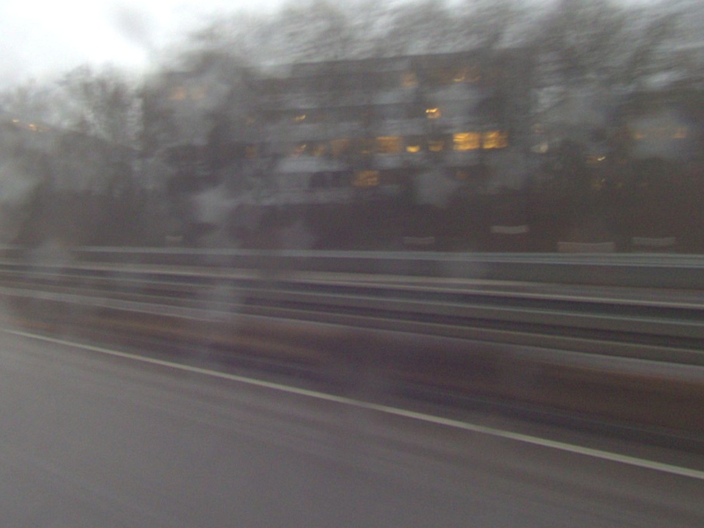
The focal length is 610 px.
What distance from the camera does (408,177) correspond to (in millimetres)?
29911

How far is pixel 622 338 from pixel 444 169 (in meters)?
29.8

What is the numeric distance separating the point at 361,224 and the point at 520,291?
23.9 m

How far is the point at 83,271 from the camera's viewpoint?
10.6 metres

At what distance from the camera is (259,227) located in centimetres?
3659

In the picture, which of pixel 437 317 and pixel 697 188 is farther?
pixel 697 188

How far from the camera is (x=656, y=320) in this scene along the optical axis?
5477 millimetres

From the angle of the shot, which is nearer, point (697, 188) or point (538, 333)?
point (538, 333)

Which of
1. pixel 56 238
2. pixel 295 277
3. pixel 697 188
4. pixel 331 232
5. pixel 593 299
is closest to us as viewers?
pixel 593 299

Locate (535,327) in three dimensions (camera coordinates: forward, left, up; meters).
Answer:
(5.69, -1.57, -0.52)

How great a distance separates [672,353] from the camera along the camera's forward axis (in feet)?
16.8

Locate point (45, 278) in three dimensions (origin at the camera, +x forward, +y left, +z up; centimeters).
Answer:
(982, 526, -27)

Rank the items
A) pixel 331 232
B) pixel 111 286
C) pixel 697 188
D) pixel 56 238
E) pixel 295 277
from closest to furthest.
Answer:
pixel 295 277 → pixel 111 286 → pixel 697 188 → pixel 331 232 → pixel 56 238

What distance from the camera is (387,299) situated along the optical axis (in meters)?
7.11

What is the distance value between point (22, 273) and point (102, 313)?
7.82 ft

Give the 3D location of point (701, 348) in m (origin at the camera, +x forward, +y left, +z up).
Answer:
(5.03, -2.54, -0.59)

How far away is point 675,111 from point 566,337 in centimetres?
2613

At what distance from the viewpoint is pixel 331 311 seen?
6795mm

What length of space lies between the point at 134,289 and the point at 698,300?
6.69m

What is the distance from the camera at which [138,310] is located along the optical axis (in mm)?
10166

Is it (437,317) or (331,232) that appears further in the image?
(331,232)

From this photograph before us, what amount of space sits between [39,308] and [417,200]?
21.8 meters

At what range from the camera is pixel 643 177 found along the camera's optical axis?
1047 inches
